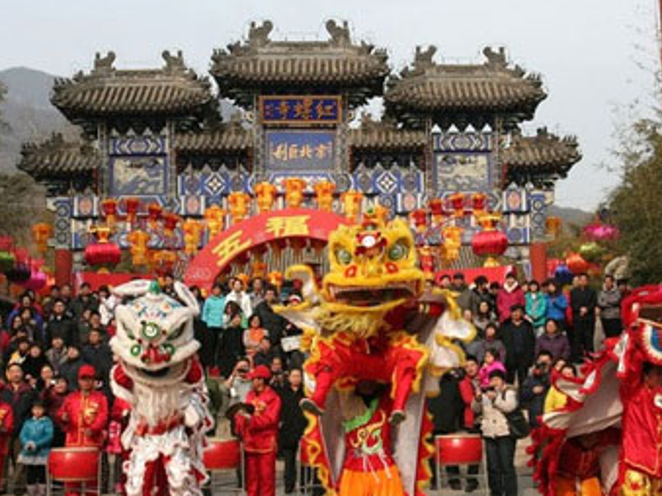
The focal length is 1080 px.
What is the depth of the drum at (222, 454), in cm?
940.6
